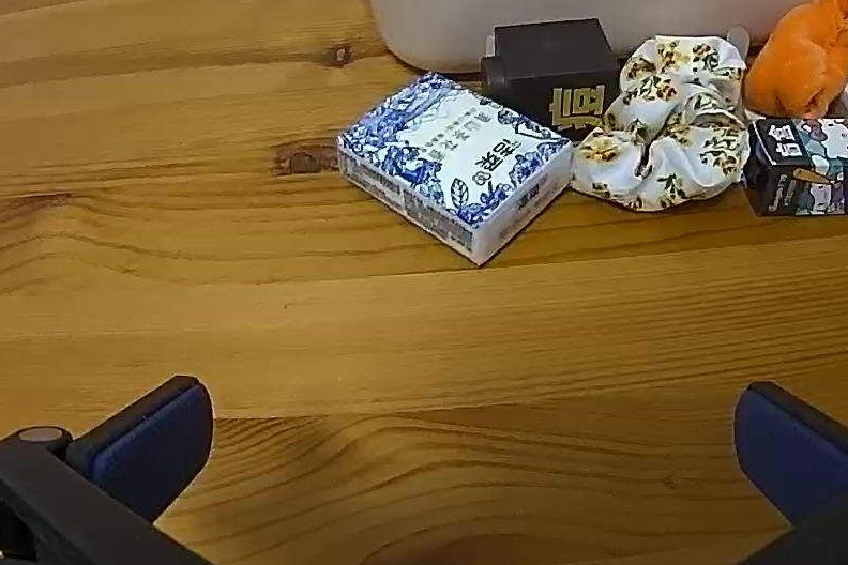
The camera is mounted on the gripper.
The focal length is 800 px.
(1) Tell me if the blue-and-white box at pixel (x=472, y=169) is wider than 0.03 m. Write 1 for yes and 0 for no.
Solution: 1
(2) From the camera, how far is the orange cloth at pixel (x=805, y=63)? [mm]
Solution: From the viewpoint of this photo, the orange cloth at pixel (x=805, y=63) is 269 mm away.
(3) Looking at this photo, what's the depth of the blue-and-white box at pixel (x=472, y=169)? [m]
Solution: The camera sees the blue-and-white box at pixel (x=472, y=169) at a depth of 0.246 m.
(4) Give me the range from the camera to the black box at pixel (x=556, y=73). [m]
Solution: The depth of the black box at pixel (x=556, y=73) is 0.266 m.
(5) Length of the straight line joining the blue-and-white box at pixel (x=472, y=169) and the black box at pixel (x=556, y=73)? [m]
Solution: The actual distance between the blue-and-white box at pixel (x=472, y=169) and the black box at pixel (x=556, y=73) is close to 0.048 m.
